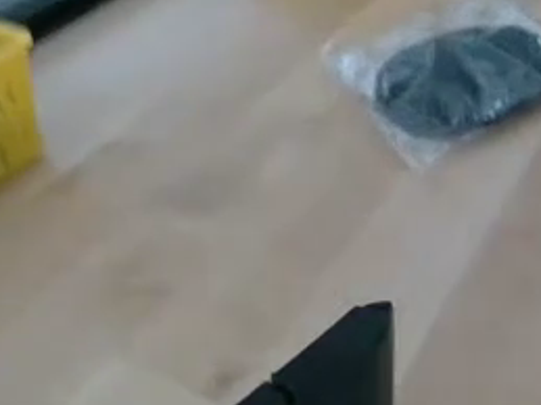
Q: Need depth of the spot at pixel (523, 332) from the camera. Tell me briefly.
A: 0.212 m or so.
Q: Estimate, in the real 3D scene, the distance from the spot at pixel (168, 101) to the spot at pixel (51, 13). Tell me briefly.
A: Somewhere around 0.129 m.
Q: Which is closer to the camera if you compare the spot at pixel (86, 174) and the spot at pixel (111, 42)? Tell me briefly.
A: The spot at pixel (86, 174).
Q: Let me know the depth of the spot at pixel (99, 46). Tell me briefly.
A: Maybe 0.418 m.
